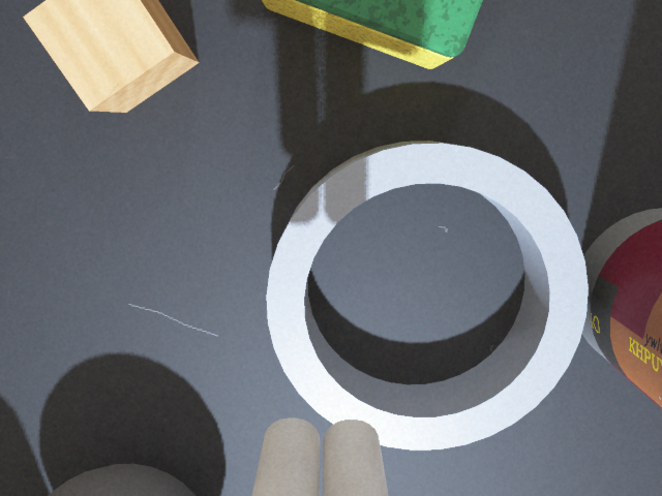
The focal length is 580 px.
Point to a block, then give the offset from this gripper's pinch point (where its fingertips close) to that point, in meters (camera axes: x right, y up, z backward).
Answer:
[112, 49], offset (-0.058, 0.097, -0.032)

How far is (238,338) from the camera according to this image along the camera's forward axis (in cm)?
20.7

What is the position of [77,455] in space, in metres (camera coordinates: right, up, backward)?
(-0.096, -0.078, -0.217)

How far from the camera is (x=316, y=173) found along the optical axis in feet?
0.637

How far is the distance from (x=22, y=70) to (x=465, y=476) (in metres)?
0.211

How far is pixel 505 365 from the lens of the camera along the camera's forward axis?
0.637 feet

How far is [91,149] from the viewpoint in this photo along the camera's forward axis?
0.633ft

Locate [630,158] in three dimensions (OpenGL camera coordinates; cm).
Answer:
(10.0, 3.0, -19.2)

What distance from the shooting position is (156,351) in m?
0.208

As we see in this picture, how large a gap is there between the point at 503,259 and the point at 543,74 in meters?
0.062

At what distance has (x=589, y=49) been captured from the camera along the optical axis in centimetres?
18.5

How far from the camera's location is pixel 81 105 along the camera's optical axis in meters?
0.190

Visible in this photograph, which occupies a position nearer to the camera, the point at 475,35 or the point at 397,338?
the point at 475,35

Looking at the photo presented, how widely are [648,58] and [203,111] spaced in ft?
0.476

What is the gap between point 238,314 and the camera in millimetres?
205

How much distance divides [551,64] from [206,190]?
121 millimetres

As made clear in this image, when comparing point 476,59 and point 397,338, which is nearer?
point 476,59
